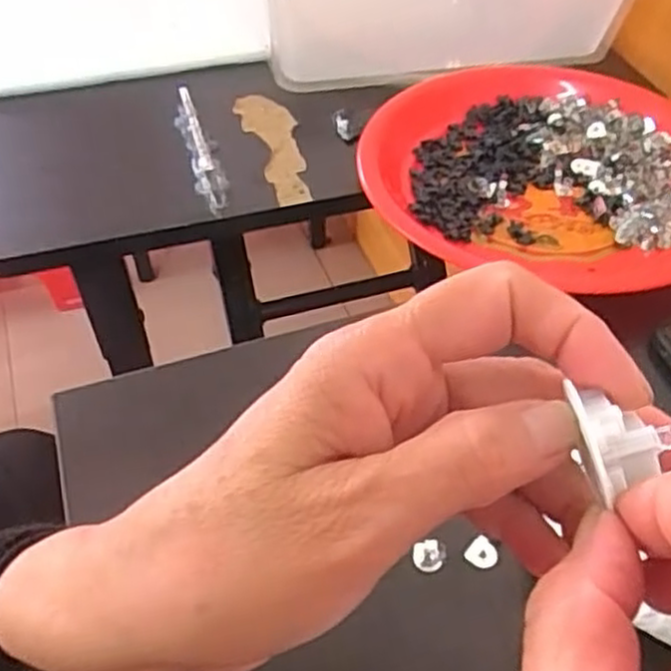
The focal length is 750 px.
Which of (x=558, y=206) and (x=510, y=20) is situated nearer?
(x=558, y=206)

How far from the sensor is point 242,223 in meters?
0.463

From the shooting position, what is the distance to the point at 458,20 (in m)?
0.575

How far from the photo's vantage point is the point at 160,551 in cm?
16.3

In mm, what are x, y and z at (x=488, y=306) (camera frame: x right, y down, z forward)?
(36, -7, 175)

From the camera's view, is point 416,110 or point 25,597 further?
point 416,110

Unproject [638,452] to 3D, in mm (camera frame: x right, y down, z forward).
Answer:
(68, 26, 167)

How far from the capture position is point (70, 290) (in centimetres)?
137.2

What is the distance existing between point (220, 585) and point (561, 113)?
1.465 ft

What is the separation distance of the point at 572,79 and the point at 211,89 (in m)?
0.264

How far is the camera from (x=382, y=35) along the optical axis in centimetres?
59.1

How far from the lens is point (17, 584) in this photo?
184 mm

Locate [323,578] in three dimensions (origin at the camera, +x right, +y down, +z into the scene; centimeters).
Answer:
(-0.2, 5.0, 15.5)

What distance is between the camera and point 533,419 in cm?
17.1

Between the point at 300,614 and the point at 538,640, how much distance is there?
48 millimetres

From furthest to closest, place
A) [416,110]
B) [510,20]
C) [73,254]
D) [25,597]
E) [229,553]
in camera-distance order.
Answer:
[510,20]
[416,110]
[73,254]
[25,597]
[229,553]

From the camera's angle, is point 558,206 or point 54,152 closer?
point 558,206

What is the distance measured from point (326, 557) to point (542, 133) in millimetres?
410

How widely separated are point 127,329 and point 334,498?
371 millimetres

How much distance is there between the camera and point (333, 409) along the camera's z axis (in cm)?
16.6

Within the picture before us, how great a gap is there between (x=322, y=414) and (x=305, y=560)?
3.1 cm

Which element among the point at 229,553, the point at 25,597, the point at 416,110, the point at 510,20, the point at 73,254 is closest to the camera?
the point at 229,553

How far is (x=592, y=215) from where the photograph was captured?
1.449 feet
